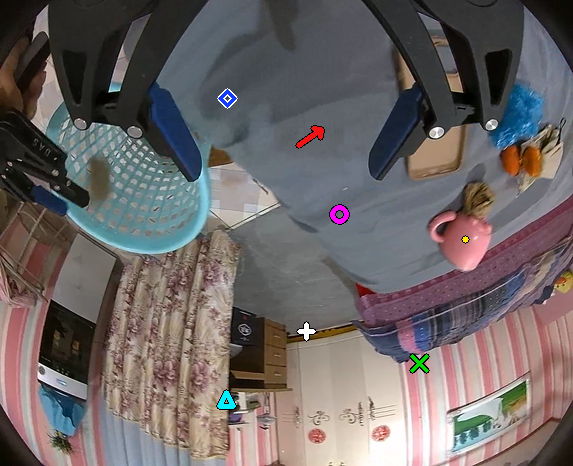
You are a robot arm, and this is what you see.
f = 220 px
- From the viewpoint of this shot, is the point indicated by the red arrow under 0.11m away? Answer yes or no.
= no
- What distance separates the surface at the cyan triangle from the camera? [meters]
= 0.583
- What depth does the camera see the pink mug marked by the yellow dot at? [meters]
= 0.229
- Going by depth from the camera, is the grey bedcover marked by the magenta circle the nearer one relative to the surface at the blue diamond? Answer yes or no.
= no
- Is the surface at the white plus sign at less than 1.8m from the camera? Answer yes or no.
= no
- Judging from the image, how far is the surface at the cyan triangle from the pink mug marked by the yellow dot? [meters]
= 0.785
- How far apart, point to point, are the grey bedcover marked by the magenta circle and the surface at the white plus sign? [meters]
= 2.571
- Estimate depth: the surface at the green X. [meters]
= 2.145
